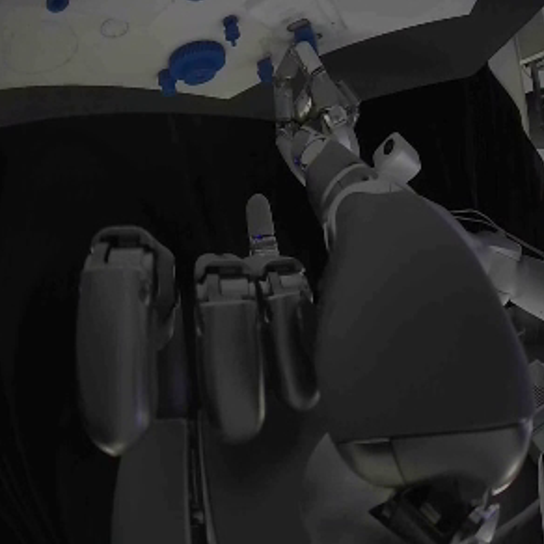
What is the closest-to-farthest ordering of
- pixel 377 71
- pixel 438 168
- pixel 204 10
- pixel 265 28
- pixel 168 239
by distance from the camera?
1. pixel 204 10
2. pixel 265 28
3. pixel 377 71
4. pixel 168 239
5. pixel 438 168

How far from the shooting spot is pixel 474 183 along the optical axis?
3.460 feet

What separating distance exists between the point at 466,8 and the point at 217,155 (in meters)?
0.832

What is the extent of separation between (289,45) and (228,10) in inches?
4.26

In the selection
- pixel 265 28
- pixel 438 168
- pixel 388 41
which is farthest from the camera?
pixel 438 168

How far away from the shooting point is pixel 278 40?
9.55 inches

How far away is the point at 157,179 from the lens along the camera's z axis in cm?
77.6

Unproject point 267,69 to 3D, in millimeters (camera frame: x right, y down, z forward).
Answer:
(-14, -211, 290)

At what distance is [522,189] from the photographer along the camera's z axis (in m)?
1.055

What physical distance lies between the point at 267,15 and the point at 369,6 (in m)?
0.110

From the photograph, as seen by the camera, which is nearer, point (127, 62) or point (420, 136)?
point (127, 62)

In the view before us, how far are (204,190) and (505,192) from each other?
168.2 centimetres

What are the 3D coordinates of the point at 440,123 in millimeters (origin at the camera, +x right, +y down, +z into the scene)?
(835, -592, 980)

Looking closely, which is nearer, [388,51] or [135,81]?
[135,81]

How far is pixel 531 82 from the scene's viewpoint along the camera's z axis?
2.923 ft

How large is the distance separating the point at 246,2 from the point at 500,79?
1.749m

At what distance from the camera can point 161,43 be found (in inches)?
7.47

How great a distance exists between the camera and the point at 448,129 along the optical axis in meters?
0.985

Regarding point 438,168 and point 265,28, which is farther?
point 438,168

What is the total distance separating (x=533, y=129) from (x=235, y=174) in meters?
2.010

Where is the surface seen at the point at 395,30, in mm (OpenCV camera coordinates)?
(161, -268, 252)

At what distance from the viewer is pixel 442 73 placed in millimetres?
456

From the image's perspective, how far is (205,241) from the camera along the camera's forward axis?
928mm
